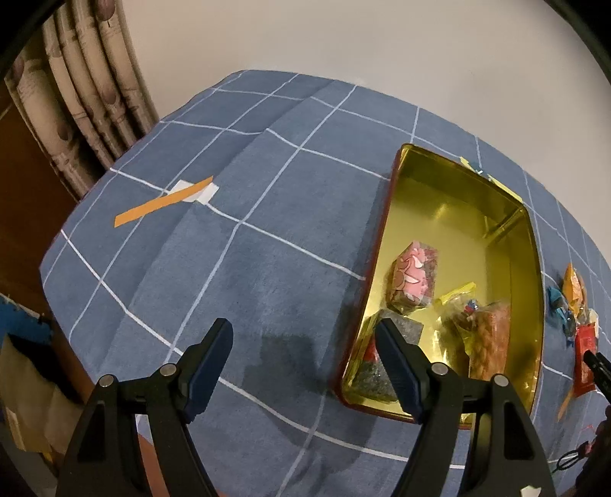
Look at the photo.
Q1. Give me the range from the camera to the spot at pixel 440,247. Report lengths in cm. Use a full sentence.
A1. The spot at pixel 440,247 is at a depth of 20.1 cm.

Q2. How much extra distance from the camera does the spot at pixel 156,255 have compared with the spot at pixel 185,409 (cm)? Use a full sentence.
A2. Relative to the camera, the spot at pixel 156,255 is deeper than the spot at pixel 185,409 by 12.6 cm.

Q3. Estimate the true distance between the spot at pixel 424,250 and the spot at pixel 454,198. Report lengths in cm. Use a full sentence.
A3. A string stretched from the spot at pixel 424,250 to the spot at pixel 454,198 would measure 12.3 cm.

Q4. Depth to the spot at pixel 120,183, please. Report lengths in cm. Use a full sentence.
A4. The range from the camera to the spot at pixel 120,183 is 23.6 cm.

